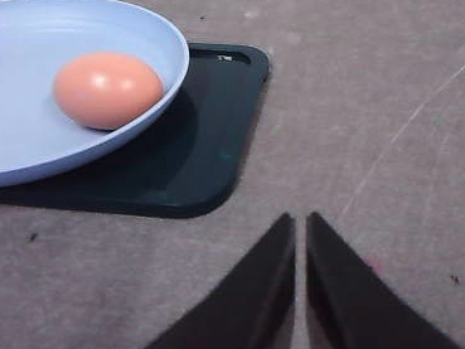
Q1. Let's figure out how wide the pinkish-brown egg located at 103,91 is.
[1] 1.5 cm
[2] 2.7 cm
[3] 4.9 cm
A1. 3

